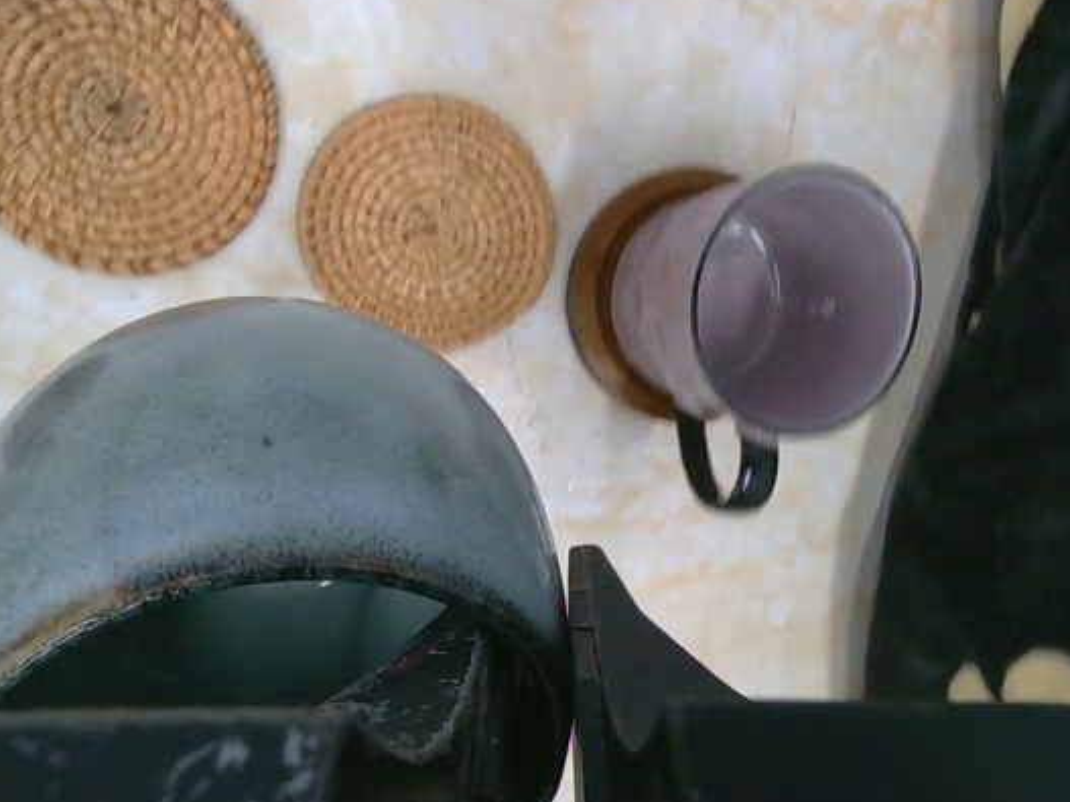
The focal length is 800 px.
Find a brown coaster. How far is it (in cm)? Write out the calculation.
Pixel: (427, 214)
Endpoints: (311, 162), (548, 269)
Size in pixels = √((548 − 311)² + (269 − 162)²) = 260 px
Real size ≈ 9.8 cm
Distance from the camera = focal length × real size ÷ size in pixels = 800 × 9.8 ÷ 260 = 30.2 cm
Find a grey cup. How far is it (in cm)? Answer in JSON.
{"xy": [250, 488], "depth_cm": 9.1}
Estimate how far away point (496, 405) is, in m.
0.336
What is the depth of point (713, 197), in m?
0.279
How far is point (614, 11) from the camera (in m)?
0.318
